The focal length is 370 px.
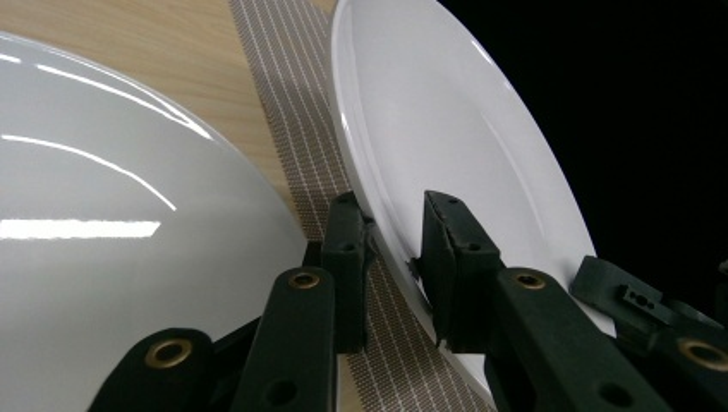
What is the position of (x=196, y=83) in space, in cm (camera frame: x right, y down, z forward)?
(-9.4, -6.9, 20.8)

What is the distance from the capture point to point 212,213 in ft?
0.537

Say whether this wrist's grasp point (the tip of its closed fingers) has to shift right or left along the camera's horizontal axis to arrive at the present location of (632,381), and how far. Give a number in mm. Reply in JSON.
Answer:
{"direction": "right", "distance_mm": 24}

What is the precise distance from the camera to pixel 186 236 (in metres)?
0.155

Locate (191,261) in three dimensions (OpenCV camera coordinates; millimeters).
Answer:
(-71, 23, 152)

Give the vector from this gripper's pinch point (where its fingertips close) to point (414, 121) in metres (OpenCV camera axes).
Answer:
(0.015, -0.048, 0.065)

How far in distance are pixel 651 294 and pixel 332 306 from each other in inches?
7.88

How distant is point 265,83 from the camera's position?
25.0 cm

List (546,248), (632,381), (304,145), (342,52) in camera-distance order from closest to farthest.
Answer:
(632,381)
(342,52)
(546,248)
(304,145)

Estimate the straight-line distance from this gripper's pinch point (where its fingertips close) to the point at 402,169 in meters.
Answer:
0.054

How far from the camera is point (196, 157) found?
163mm

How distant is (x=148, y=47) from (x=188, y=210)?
102 mm

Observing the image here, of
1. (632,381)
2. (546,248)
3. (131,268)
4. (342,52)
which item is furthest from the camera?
(546,248)

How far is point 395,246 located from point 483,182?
4.87 inches

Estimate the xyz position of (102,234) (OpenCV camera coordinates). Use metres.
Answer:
(-0.095, 0.010, 0.135)

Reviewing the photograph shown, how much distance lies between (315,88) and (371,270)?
15.1 centimetres

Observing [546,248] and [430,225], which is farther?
[546,248]

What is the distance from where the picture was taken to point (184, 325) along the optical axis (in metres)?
0.140

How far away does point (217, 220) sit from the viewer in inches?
6.46

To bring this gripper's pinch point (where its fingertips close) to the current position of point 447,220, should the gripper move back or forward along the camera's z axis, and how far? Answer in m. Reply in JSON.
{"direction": "back", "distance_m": 0.028}

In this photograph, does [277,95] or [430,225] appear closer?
[430,225]

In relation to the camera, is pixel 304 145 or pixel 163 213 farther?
pixel 304 145

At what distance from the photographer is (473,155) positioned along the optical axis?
20.5 cm

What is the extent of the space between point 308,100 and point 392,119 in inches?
5.01

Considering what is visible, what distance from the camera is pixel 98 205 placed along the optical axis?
0.453 feet

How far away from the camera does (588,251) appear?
0.224 m

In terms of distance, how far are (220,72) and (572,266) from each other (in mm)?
239
